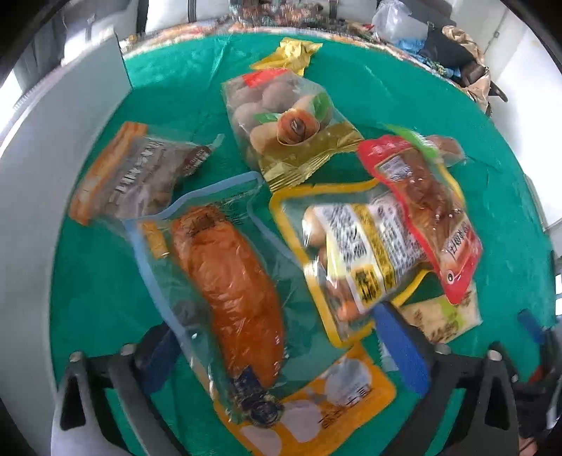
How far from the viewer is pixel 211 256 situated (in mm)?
96

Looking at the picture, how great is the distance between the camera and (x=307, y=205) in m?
0.120

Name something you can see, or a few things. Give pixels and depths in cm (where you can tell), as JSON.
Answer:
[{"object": "chestnut bag", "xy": [285, 119], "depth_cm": 11.1}, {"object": "orange chicken leg", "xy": [232, 291], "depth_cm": 9.1}, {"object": "yellow-rimmed pack", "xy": [355, 253]}, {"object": "brown-orange pack", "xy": [130, 175], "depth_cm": 12.5}, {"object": "red pack", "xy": [429, 207]}]

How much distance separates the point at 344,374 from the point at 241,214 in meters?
0.114

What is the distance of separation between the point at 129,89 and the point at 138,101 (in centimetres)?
5.3

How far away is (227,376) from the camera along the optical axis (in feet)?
0.266

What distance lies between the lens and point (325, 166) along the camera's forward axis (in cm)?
15.5

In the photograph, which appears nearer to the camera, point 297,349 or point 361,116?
point 297,349

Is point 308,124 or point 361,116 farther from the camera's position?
point 361,116

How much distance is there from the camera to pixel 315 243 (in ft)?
0.368

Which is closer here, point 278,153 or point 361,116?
point 278,153

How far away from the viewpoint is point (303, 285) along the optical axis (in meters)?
0.119

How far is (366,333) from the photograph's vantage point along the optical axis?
3.90 inches

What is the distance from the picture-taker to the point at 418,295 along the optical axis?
0.120 metres

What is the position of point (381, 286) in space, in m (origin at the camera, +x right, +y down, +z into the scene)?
(0.051, 0.023, 0.101)

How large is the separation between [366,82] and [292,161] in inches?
9.37

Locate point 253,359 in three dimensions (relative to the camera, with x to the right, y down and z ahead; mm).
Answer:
(-13, 53, 86)

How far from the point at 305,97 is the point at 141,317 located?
16.7 cm
